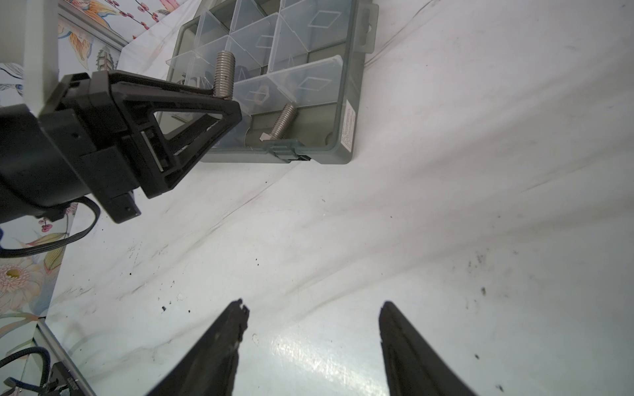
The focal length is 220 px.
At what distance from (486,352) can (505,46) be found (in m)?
0.196

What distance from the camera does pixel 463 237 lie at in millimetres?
152

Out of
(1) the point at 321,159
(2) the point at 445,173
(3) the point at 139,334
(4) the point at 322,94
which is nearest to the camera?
(2) the point at 445,173

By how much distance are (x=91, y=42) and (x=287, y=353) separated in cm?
91.7

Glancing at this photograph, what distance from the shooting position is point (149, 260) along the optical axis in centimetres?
35.0

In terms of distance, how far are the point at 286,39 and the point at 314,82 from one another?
0.198 ft

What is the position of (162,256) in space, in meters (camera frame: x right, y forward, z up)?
(-0.218, 0.332, -0.099)

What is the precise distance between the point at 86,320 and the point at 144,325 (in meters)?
0.213

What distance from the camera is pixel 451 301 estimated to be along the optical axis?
14.9cm

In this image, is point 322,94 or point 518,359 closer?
point 518,359

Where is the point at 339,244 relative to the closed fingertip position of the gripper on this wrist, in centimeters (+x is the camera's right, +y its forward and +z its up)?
(2.8, 10.2, 0.3)

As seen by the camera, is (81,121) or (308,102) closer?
(81,121)

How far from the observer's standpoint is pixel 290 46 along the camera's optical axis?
0.227 m

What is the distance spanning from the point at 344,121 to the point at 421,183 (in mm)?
75

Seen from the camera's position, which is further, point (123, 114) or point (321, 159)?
point (321, 159)

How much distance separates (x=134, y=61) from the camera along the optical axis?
0.575 m

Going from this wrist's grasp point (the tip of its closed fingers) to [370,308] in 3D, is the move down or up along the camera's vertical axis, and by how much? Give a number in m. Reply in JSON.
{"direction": "down", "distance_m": 0.039}

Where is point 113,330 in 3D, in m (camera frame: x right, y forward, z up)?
(-0.318, 0.361, -0.221)

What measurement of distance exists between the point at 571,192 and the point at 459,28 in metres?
0.138

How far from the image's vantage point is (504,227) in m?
0.143

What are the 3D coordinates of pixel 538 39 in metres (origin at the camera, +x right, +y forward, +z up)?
(0.159, 0.153, 0.095)

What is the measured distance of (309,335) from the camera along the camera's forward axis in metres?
0.194

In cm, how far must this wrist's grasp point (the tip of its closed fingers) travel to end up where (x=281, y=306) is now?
13.5

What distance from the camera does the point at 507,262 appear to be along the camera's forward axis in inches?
5.46

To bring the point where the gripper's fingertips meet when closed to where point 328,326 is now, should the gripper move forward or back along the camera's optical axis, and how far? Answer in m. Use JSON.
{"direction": "forward", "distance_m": 0.093}

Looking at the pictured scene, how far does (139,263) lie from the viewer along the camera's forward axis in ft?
1.190

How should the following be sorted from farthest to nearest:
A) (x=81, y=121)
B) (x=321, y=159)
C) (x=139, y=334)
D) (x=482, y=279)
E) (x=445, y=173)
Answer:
(x=139, y=334) → (x=321, y=159) → (x=445, y=173) → (x=482, y=279) → (x=81, y=121)
